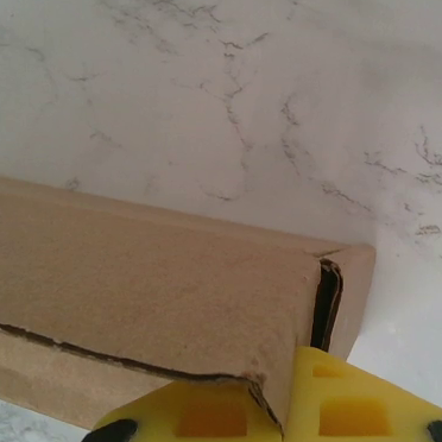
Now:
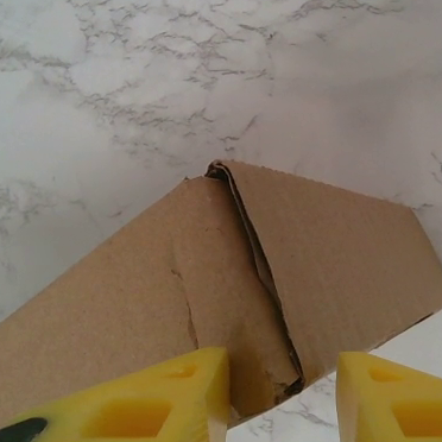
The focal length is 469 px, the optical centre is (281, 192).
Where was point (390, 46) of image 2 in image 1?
[418, 17]
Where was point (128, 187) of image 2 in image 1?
[103, 55]
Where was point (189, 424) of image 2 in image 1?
on the gripper
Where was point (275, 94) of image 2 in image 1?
[293, 19]
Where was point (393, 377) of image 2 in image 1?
on the gripper
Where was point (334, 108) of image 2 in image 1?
[347, 54]
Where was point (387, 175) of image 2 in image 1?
[375, 132]
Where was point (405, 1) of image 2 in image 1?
out of view
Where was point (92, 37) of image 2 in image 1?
out of view
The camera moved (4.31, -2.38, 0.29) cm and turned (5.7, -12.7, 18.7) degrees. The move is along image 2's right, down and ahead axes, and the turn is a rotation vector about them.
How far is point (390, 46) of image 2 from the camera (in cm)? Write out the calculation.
Match in image 1: (418, 17)
Lens distortion: small
Corrected for the turn = (418, 17) rotated by (-5.7, 12.7, -18.7) degrees = (470, 4)
Shift in x = 470 - 390 = 80 px
Pixels from centre = 470 - 281 = 189 px
Depth = (focal length * move right - pixels from centre * move ahead) / shift = (469 * 4.31 - 189 * 0.29) / 80 = (2021.39 - 54.81) / 80 = 1966.58 / 80 = 24.6 cm
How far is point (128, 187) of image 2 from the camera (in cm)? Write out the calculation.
Match in image 1: (103, 55)
Lens distortion: small
Corrected for the turn = (103, 55) rotated by (-5.7, 12.7, -18.7) degrees = (191, 153)
Shift in x = 191 - 128 = 63 px
Pixels from centre = 191 - 281 = -90 px
Depth = (focal length * move right - pixels from centre * move ahead) / shift = (469 * 4.31 - (-90) * 0.29) / 63 = (2021.39 - (-26.1)) / 63 = 2047.49 / 63 = 32.5 cm
